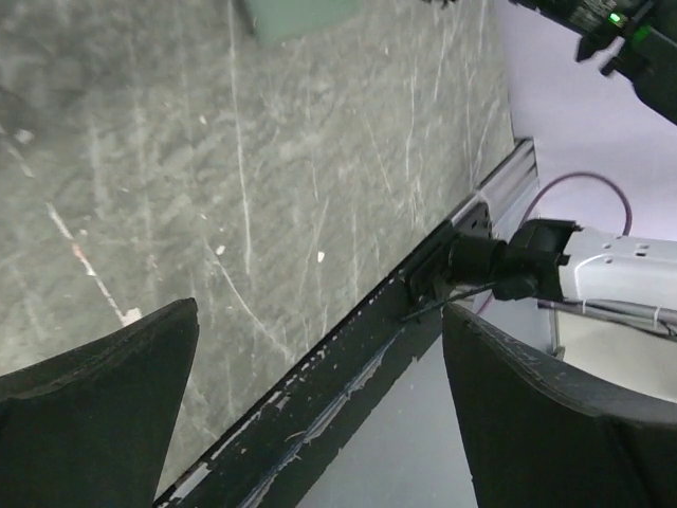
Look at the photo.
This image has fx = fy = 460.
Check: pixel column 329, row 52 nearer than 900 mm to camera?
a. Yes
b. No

a

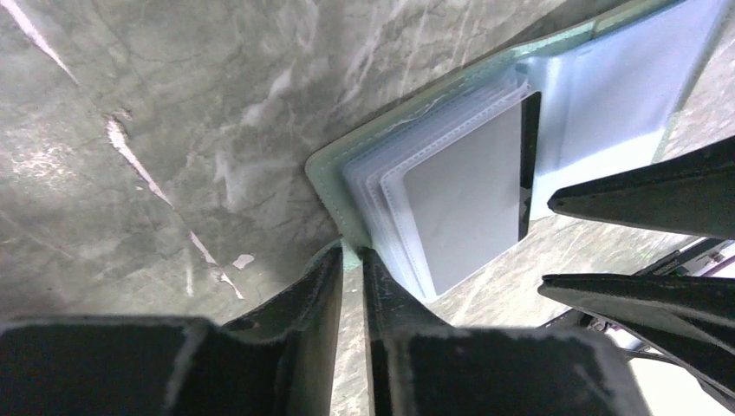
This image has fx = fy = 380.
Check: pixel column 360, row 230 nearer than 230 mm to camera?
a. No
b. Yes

b

